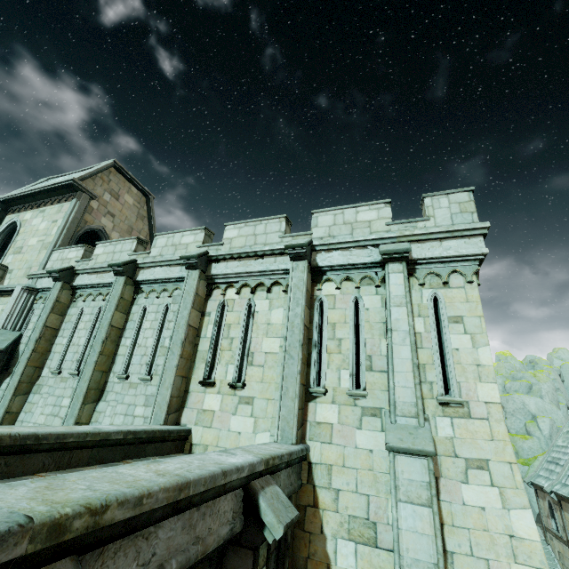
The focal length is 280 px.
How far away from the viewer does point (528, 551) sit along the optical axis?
4762 mm

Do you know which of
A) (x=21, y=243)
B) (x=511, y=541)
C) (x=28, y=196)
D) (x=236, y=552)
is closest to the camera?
(x=236, y=552)

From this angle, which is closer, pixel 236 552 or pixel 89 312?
pixel 236 552

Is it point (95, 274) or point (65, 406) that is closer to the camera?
point (65, 406)

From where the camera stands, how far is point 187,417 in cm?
789

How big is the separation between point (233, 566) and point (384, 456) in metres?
3.66

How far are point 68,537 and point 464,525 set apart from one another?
638cm

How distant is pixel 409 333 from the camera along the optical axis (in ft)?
21.7

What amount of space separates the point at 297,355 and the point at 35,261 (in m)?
14.1

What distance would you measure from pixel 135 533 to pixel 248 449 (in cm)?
282

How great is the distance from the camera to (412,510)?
5.11m

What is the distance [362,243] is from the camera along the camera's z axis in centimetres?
802

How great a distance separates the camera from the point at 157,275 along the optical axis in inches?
407

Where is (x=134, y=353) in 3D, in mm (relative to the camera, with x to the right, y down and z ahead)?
(-4978, 2289, 9453)

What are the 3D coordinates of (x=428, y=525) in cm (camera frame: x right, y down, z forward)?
(250, 420, 495)

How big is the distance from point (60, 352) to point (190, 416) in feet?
21.4

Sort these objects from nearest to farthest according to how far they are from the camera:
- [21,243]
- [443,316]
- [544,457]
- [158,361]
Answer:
[443,316], [158,361], [21,243], [544,457]

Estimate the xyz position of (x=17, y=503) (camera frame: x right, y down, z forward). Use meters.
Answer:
(-1.61, 1.32, 1.72)

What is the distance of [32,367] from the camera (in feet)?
34.1

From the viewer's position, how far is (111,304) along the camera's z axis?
10008 mm

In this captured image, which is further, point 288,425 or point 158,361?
point 158,361

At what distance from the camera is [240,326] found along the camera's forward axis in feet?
28.1

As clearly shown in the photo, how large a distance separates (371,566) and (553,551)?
28.8 m
